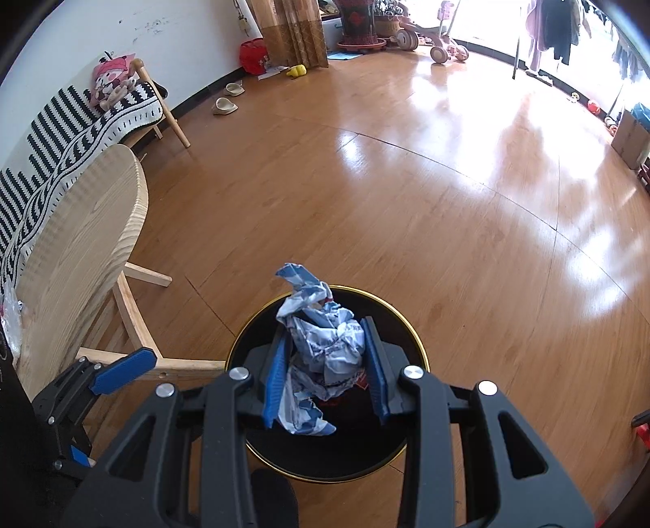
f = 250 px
distance from camera to point (x=269, y=401):
6.9 centimeters
distance from camera to point (x=502, y=310):
48.8 centimeters
distance from camera to point (x=321, y=234):
67.5 centimeters
distance from camera to point (x=417, y=405):
6.3 centimeters
